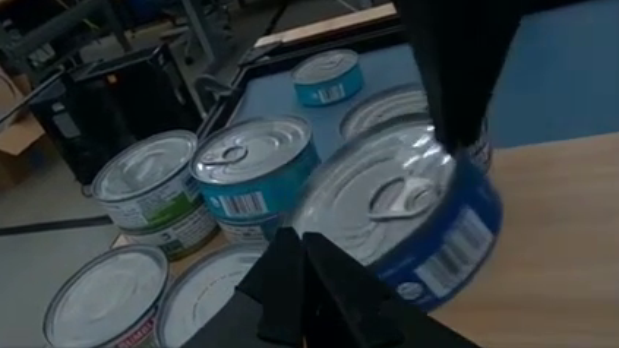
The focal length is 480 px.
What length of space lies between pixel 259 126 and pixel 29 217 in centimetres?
256.5

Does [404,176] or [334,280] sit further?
[404,176]

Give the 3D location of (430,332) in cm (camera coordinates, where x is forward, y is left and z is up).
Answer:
(6.4, -1.6, -2.1)

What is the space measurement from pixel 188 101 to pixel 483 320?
243.8cm

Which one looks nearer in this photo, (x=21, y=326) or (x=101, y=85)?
(x=21, y=326)

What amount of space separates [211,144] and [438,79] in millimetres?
206

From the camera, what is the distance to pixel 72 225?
2.216 meters

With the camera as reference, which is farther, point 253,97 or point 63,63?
point 63,63

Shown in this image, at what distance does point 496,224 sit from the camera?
0.167 meters

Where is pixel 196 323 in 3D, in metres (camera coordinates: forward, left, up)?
(0.254, 0.062, -0.082)

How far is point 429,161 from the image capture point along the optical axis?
18.2 cm

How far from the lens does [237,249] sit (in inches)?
11.49

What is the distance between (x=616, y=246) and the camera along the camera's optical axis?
0.258 metres

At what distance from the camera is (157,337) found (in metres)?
0.248

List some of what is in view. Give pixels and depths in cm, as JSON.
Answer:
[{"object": "stacked tins", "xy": [233, 192], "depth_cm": 29.3}]

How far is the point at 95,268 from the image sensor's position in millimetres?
315

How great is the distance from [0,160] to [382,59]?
2.934 meters

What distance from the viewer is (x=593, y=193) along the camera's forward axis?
0.290 metres
